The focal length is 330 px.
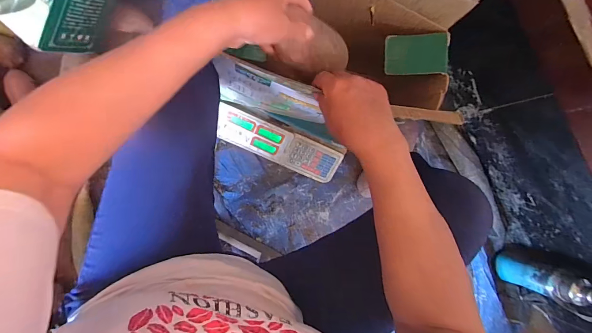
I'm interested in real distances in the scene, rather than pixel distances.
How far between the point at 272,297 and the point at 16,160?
29.9 centimetres

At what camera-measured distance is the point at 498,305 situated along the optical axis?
0.838 m

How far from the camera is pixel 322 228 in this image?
833 millimetres

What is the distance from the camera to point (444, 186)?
1.589 ft

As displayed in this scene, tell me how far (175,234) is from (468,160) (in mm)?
746

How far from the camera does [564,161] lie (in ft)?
2.215

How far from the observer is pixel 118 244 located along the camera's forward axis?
0.397 meters

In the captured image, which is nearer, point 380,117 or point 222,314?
point 222,314

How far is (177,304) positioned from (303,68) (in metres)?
0.293

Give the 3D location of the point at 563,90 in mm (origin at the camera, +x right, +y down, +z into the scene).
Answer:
(451, -130, 575)

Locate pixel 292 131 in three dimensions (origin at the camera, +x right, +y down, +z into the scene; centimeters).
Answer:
(-1.0, -8.1, 76.3)

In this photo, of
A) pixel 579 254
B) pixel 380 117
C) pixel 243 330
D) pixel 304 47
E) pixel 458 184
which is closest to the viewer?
pixel 243 330

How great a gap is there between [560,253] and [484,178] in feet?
0.714

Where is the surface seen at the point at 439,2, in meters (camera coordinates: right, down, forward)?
(0.198, -0.227, 0.460)

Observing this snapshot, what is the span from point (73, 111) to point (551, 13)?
26.07 inches

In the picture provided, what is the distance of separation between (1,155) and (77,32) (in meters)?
0.533

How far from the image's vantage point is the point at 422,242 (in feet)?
1.112

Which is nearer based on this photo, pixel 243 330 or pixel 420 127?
pixel 243 330

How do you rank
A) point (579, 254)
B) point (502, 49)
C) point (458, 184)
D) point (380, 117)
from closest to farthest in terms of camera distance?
1. point (380, 117)
2. point (458, 184)
3. point (502, 49)
4. point (579, 254)

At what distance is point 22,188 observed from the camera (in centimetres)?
21.6

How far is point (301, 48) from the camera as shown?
0.387 m

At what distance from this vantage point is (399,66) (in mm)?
516

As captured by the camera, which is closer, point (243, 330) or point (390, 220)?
point (243, 330)
